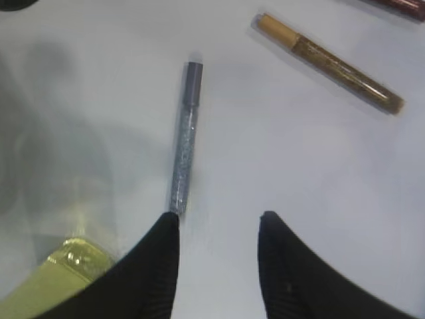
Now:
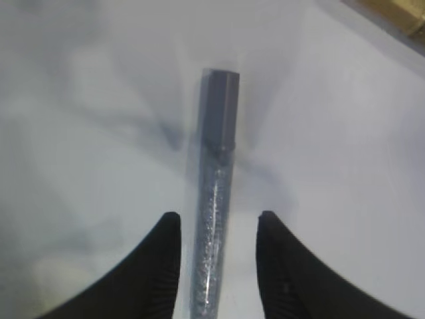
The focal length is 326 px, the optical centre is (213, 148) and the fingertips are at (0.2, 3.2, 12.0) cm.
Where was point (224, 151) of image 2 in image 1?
[193, 106]
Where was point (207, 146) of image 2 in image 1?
[184, 104]
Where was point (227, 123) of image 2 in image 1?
[195, 89]
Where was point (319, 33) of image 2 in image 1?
[247, 44]
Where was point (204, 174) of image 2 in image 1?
[181, 119]
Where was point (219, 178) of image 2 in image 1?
[189, 120]
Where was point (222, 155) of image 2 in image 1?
[192, 108]
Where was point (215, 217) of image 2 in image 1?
[186, 143]
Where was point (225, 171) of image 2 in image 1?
[193, 116]
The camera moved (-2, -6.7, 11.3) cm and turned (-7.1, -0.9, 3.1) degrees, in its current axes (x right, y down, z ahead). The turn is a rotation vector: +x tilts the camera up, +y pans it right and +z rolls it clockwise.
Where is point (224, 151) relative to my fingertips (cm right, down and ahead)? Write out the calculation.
Match in image 1: (193, 106)
Lens distortion: small
Corrected for the turn = (193, 106) rotated by (7.1, 0.9, -3.1) degrees = (194, 65)
Parallax in y = 65 - 151 = -86 px
Pixels from centre = 65 - 148 = -83 px
Depth = (focal length × move down - pixels from centre × move ahead) / parallax = (326 × (-6.7) - (-83) × 11.3) / (-86) = (-2184.2 - (-937.9)) / (-86) = -1246.3 / (-86) = 14.5 cm
Right of the camera = (x - centre x) × depth / focal length = (224 - 213) × 14.5 / 326 = 0.5 cm
Down from the camera = (y - centre y) × depth / focal length = (151 - 148) × 14.5 / 326 = 0.1 cm
From the fingertips = (right, down, depth) - fingertips = (0.5, 0.1, 14.5) - (0.2, 3.2, 12.0) = (0.3, -3.1, 2.5) cm
Between the fingers? no
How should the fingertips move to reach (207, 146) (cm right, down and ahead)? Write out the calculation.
Match in image 1: (184, 104)
Lens distortion: small
Corrected for the turn = (184, 104) rotated by (7.1, 0.9, -3.1) degrees = (185, 64)
Parallax in y = 64 - 146 = -82 px
Pixels from centre = 64 - 148 = -84 px
Depth = (focal length × move down - pixels from centre × move ahead) / parallax = (326 × (-6.7) - (-84) × 11.3) / (-82) = (-2184.2 - (-949.2)) / (-82) = -1235 / (-82) = 15.1 cm
Right of the camera = (x - centre x) × depth / focal length = (207 - 213) × 15.1 / 326 = -0.3 cm
Down from the camera = (y - centre y) × depth / focal length = (146 - 148) × 15.1 / 326 = -0.1 cm
From the fingertips = (right, down, depth) - fingertips = (-0.3, -0.1, 15.1) - (0.2, 3.2, 12.0) = (-0.5, -3.3, 3.1) cm
Between the fingers? no
